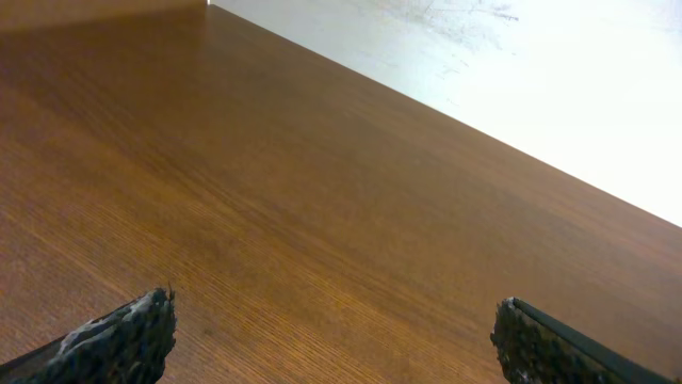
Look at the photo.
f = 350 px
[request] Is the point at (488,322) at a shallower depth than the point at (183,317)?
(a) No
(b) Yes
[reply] a
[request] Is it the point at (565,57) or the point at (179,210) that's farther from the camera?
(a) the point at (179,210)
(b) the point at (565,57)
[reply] b
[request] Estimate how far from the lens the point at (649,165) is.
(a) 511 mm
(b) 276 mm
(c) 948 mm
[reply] a
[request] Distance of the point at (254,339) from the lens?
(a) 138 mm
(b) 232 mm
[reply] b
